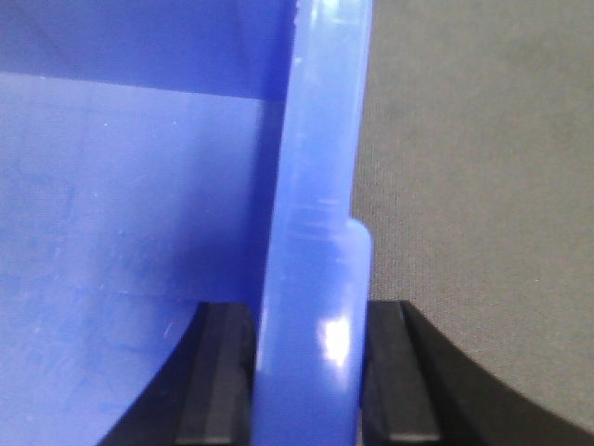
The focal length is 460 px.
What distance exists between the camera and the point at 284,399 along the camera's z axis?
9.2 cm

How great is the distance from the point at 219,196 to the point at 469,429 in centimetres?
22.2

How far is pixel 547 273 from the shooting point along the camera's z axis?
0.360 meters

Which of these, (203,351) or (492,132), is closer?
(203,351)

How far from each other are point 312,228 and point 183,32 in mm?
157

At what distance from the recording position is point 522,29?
45.3 cm

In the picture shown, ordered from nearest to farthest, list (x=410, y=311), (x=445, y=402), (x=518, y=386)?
(x=445, y=402) → (x=410, y=311) → (x=518, y=386)

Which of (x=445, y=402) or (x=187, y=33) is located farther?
(x=187, y=33)

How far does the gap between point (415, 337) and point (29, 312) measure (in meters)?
0.241

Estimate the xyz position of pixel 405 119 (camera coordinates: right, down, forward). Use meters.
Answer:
(0.099, -0.081, 0.408)

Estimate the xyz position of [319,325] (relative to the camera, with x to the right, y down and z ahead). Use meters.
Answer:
(0.005, 0.023, 0.092)

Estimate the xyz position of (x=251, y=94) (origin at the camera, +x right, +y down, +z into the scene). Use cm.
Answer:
(-2.6, -6.9, 27.4)

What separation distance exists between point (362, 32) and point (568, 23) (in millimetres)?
466

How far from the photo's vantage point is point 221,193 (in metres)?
0.273

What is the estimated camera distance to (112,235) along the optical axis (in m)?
0.267

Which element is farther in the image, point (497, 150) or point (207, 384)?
point (497, 150)

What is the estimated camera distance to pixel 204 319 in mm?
102

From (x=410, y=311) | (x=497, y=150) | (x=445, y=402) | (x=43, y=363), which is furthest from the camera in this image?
(x=497, y=150)

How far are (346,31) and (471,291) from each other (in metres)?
0.302

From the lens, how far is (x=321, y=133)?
96 mm

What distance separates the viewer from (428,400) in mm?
81

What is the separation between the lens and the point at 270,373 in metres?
0.092

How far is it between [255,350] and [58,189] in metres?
0.225
